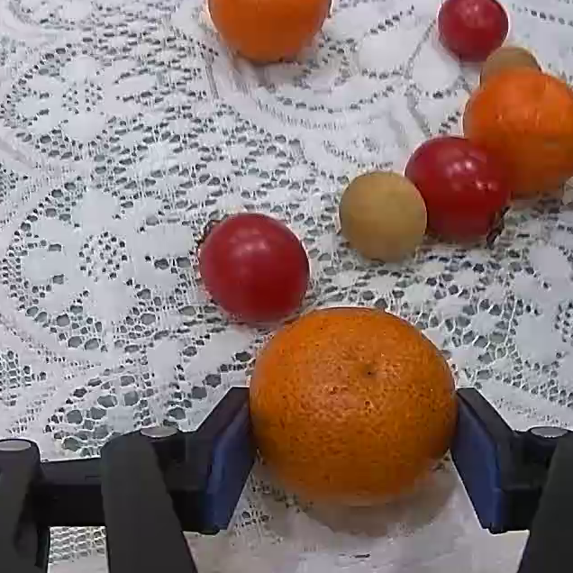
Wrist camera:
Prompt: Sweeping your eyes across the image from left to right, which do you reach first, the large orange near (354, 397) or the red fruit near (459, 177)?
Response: the large orange

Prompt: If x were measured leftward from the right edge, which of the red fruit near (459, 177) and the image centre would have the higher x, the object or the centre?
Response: the centre

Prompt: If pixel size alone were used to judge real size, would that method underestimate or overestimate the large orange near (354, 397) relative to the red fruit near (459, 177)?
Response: overestimate

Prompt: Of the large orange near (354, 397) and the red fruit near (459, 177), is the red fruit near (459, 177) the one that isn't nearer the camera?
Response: yes

